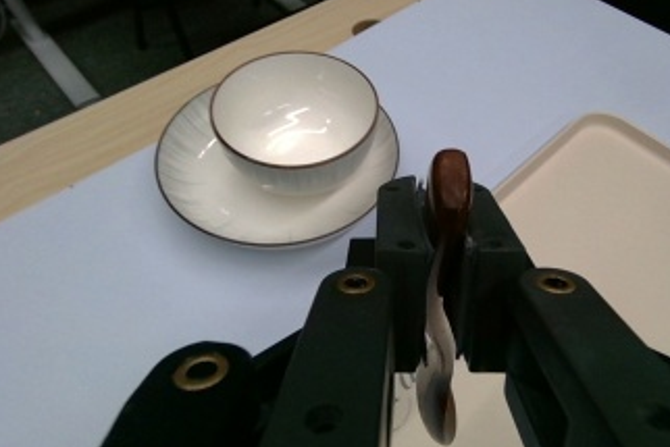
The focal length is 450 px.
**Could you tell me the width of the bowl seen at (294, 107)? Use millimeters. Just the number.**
109

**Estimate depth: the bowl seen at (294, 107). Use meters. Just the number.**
0.351

